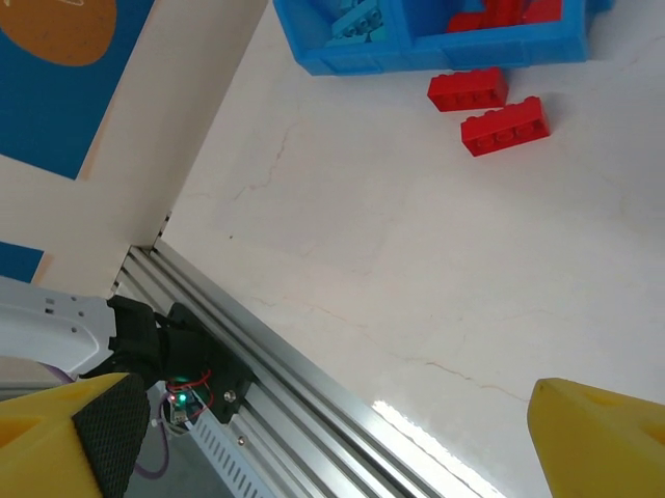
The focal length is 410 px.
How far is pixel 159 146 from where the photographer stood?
71.3 cm

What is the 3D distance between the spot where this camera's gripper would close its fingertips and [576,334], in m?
0.261

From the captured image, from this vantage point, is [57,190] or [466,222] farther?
[57,190]

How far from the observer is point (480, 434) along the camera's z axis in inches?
12.18

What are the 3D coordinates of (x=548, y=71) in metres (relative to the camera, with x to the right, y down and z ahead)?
(0.187, -0.154, 0.349)

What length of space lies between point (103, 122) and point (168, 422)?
46.3 cm

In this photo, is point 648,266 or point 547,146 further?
point 547,146

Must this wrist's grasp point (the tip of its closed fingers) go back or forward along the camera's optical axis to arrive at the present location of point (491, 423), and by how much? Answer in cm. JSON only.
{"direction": "forward", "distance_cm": 21.3}

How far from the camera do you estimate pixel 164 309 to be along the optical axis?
62.0 cm

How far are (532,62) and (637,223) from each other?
15.3cm

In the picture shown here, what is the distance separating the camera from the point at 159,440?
0.544 m

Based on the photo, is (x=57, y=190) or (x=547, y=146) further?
(x=57, y=190)

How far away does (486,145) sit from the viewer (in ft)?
1.153

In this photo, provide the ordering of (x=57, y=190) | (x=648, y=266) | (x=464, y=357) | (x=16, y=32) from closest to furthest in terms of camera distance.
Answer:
(x=648, y=266) < (x=464, y=357) < (x=16, y=32) < (x=57, y=190)

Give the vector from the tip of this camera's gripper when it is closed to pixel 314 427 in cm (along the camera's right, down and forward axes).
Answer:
(-1.8, 14.5, 31.1)

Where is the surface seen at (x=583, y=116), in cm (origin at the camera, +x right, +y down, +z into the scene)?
(20.1, -10.6, 32.2)

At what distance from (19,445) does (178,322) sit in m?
0.533

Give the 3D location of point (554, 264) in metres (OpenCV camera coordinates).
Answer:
(0.170, 0.011, 0.308)

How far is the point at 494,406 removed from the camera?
12.15 inches

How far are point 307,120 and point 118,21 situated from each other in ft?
1.132

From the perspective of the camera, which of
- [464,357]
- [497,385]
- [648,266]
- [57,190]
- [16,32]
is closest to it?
[648,266]

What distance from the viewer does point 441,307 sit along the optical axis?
35.4 cm

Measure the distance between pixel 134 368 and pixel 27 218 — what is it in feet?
1.184

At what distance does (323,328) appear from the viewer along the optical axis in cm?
42.7

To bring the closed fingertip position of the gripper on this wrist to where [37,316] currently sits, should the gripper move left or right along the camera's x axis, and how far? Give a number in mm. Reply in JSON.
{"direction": "left", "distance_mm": 254}

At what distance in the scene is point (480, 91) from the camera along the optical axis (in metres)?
0.351

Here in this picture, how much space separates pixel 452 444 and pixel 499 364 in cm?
7.4
